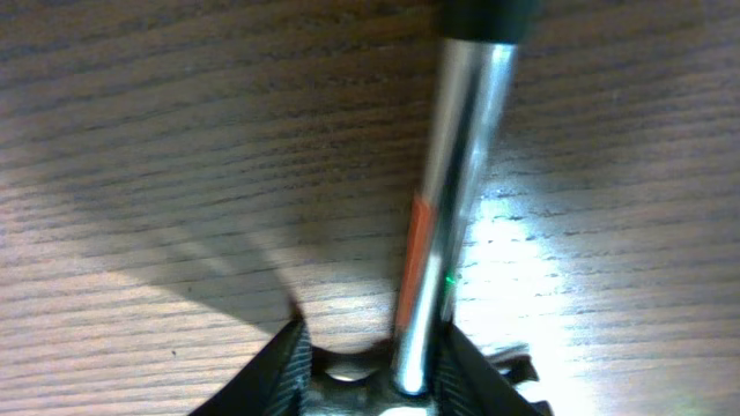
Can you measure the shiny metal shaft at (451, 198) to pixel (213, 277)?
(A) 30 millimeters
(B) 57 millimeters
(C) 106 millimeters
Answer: B
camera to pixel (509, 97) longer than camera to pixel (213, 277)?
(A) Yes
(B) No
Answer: B
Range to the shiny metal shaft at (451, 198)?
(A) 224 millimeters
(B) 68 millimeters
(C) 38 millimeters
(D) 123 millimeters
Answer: B
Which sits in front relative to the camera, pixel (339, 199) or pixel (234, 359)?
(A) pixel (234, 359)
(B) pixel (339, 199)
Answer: B
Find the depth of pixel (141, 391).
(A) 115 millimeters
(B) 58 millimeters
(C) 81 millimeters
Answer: A
